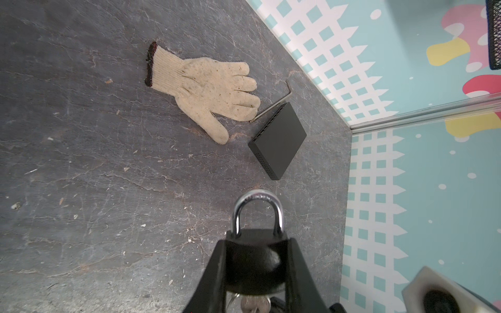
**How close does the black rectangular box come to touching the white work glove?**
1.1 in

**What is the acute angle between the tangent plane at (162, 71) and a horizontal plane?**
5°

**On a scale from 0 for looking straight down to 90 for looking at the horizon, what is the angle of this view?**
39°

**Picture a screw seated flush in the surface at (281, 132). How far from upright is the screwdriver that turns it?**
1°

